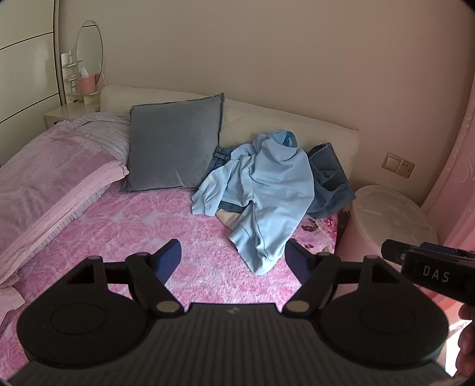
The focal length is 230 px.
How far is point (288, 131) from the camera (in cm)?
71.8
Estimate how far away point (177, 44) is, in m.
0.851
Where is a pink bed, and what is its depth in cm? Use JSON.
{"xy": [142, 226], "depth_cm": 65.0}
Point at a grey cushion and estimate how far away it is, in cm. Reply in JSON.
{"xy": [175, 148], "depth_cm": 73.7}
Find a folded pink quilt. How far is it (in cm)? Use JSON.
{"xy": [50, 178], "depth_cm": 52.9}
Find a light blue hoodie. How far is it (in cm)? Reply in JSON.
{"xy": [267, 190], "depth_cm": 65.7}
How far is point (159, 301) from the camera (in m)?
0.065
